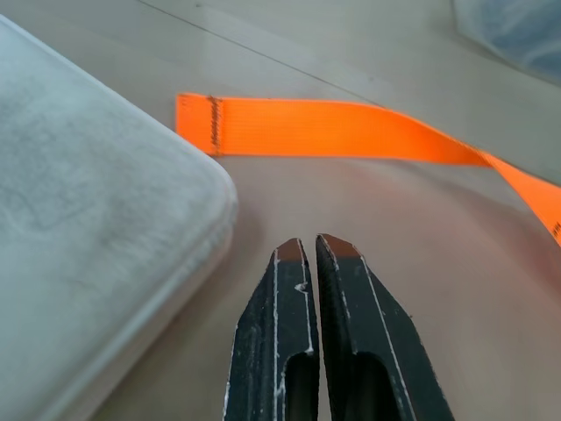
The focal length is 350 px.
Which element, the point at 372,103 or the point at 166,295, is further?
the point at 372,103

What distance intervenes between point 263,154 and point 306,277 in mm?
87

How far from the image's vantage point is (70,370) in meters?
0.07

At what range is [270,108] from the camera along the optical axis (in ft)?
0.49

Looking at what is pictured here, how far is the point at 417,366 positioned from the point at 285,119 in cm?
11.5

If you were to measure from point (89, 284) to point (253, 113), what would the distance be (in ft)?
0.31

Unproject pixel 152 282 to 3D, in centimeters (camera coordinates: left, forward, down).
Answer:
(3.1, 8.6, 1.8)

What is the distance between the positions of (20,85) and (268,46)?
129 mm

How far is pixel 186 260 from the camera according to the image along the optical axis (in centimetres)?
9.2

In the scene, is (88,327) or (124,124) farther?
(124,124)

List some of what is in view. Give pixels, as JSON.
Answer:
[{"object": "orange strap", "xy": [351, 132]}]

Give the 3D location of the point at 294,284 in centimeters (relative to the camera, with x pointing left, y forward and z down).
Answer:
(-0.4, 7.1, 1.5)

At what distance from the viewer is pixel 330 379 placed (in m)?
0.07

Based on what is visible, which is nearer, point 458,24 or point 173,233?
point 173,233

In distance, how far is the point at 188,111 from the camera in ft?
0.47

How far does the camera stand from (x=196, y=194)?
0.10 meters

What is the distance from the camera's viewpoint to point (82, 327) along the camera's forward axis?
0.08 metres

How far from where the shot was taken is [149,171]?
0.10m
